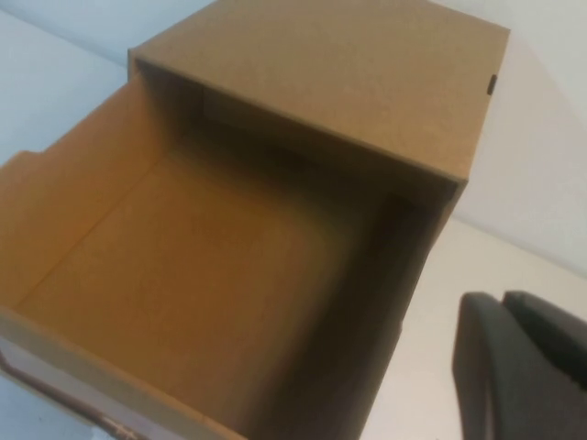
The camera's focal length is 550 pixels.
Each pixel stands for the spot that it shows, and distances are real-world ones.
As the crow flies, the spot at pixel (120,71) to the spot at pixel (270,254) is 57.5cm.
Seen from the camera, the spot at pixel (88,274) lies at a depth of 46.5cm.
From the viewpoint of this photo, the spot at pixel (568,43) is 60.9cm away.
